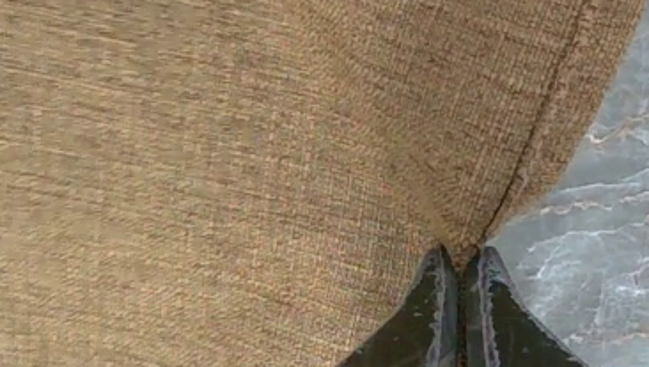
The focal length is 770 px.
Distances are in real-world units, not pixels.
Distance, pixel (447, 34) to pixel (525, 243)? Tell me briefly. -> Straight-line distance, pixel (447, 34) to pixel (525, 243): 6.9 cm.
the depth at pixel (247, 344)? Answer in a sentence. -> The range from the camera to pixel (247, 344) is 19.1 cm.
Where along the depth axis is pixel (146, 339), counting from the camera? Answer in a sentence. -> The estimated depth of pixel (146, 339) from the camera is 18.9 cm.
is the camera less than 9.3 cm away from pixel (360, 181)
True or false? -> false
